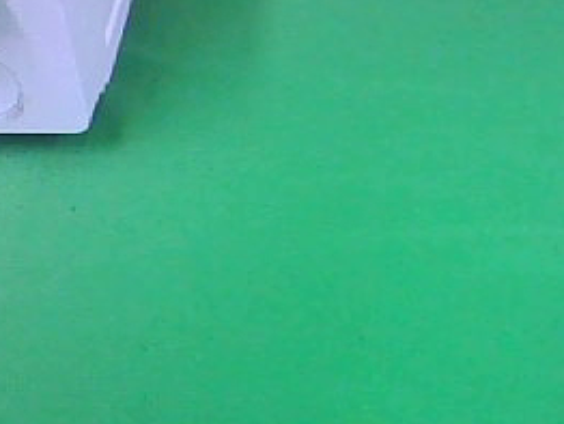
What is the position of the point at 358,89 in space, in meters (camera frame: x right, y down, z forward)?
(0.040, -0.064, 0.570)

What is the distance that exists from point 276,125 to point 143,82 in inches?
3.20

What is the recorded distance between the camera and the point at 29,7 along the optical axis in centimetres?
49.0

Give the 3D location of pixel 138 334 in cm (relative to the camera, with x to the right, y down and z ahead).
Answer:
(-6.1, 5.2, 45.7)

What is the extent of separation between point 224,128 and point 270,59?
2.39 inches

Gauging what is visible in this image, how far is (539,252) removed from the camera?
47.8 centimetres

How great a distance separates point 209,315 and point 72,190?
0.357 feet

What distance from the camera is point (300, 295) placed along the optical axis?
0.468 metres

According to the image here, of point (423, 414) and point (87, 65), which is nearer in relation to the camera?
point (423, 414)

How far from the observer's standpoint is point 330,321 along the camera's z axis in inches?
17.94

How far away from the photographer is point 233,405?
426 mm

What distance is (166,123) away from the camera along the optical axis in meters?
0.558

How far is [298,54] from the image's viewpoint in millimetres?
595

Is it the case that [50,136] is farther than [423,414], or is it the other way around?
[50,136]

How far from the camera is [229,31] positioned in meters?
0.613

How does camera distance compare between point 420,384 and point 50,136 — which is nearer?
point 420,384

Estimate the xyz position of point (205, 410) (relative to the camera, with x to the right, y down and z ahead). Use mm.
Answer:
(-30, 79, 426)

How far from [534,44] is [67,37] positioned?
25.1cm

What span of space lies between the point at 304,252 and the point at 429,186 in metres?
0.073

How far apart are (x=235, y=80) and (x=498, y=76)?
5.48 inches

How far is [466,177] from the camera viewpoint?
51.6 centimetres
